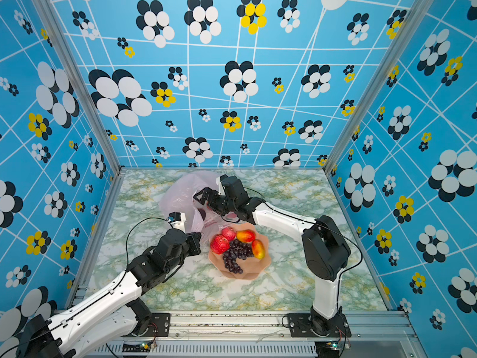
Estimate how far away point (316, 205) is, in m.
1.066
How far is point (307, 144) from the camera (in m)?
1.138
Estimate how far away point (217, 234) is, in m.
0.918
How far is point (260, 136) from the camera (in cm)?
111.5
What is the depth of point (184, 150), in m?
1.188
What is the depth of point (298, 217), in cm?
57.3
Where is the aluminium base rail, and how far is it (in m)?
(222, 335), 0.737 m
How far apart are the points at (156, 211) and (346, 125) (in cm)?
99.5
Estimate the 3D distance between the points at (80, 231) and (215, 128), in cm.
77.1
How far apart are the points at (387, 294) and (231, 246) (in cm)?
62.7
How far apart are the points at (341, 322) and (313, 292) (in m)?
0.117
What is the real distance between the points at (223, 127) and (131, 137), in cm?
47.1
